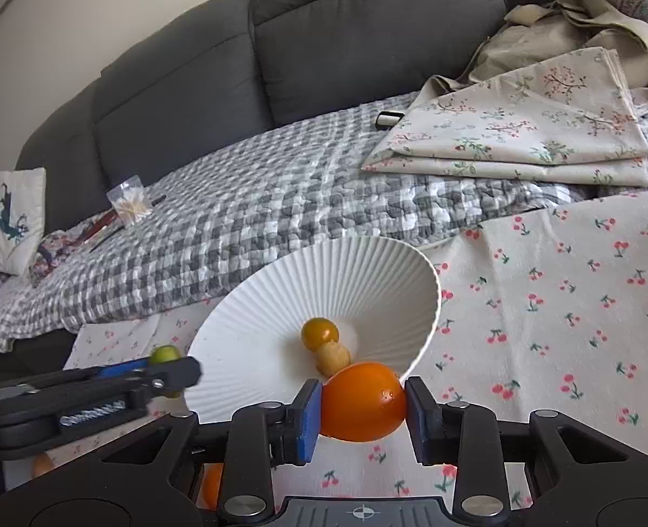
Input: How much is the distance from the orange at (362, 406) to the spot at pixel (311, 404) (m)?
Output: approx. 0.022 meters
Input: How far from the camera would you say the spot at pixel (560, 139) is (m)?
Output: approx. 0.357 meters
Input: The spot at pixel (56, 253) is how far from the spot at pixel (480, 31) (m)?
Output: approx. 1.116 meters
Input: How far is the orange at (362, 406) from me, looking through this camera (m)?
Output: approx. 0.124 meters
